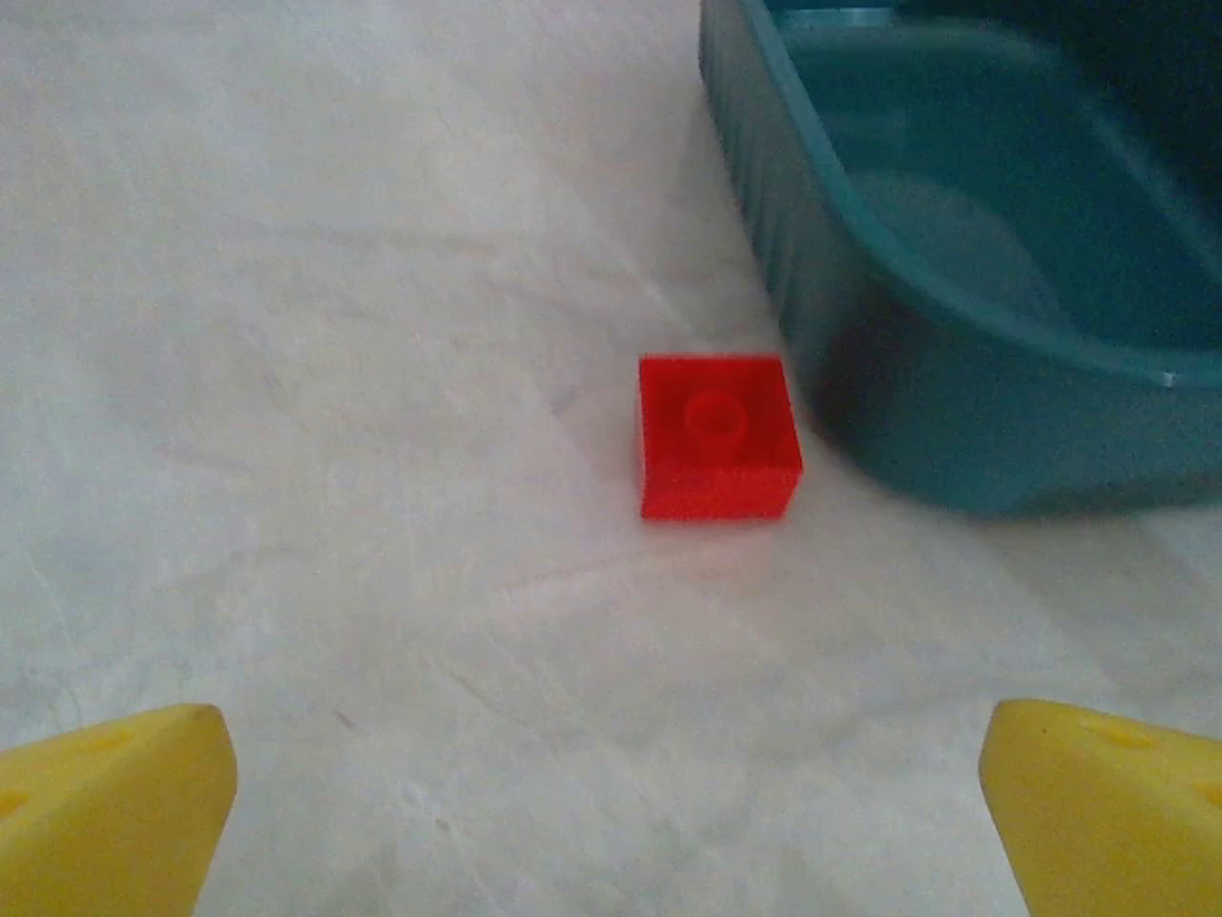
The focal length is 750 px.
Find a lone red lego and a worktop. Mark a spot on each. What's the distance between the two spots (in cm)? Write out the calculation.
Lone red lego: pixel (716, 436), depth ≈ 15.6 cm
Worktop: pixel (344, 384), depth ≈ 18.9 cm
Gap across the image ≈ 9.0 cm
Depth gap = 18.9 - 15.6 = 3.3 cm
Total distance = √(gap across the image² + depth gap²) = √(9.0² + 3.3²) = 9.6 cm
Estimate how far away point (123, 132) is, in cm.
25.2
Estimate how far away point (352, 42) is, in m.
0.29
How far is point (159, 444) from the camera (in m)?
0.18
